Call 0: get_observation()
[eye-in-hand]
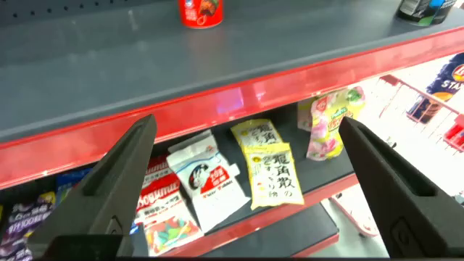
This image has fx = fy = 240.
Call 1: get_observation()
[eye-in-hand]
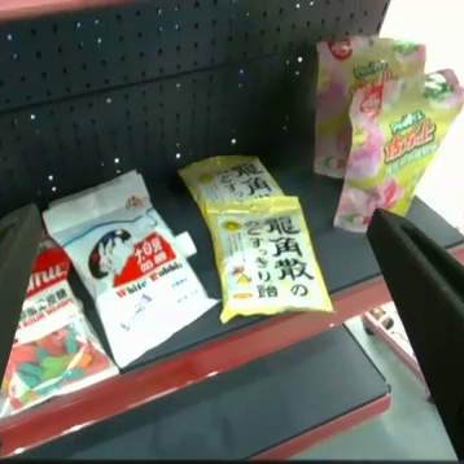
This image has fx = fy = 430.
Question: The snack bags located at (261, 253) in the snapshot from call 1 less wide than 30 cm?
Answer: Yes

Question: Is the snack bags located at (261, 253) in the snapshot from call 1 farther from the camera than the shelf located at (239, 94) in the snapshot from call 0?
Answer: Yes

